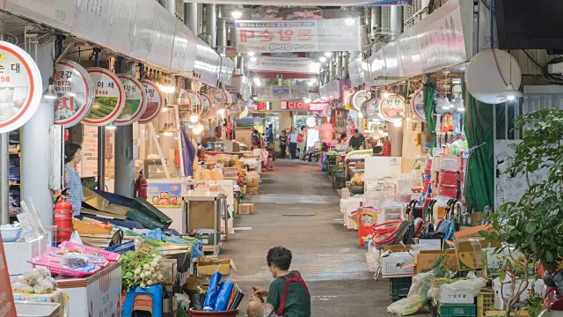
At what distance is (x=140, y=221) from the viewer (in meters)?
11.7

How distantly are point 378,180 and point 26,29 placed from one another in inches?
470

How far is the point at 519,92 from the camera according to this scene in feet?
33.0

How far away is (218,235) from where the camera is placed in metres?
16.2

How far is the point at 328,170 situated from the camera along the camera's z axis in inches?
1492

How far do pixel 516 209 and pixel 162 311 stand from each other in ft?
13.8

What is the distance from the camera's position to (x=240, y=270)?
14.3 meters

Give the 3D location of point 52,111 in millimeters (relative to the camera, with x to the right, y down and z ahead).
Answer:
(-2175, -447, 8070)

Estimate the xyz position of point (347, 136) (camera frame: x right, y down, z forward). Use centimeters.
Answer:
(329, -111, 4216)

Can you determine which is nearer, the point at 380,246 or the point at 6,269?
the point at 6,269

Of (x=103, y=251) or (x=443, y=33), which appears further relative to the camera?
(x=443, y=33)

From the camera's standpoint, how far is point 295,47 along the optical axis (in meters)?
22.7

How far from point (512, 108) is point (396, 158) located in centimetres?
953

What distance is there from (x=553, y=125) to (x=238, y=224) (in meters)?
15.7

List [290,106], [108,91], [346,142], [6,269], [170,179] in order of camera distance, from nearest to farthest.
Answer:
[6,269] → [108,91] → [170,179] → [346,142] → [290,106]

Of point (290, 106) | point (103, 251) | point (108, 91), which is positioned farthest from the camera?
point (290, 106)

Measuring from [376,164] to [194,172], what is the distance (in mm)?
4445

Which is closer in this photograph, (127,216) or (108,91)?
(108,91)

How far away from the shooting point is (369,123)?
33.2 metres

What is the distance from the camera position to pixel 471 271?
10.3 meters

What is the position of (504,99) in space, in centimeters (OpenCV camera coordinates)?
(275, -72, 1047)

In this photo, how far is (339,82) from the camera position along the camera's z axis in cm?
3859

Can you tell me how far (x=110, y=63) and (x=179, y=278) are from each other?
4.42m
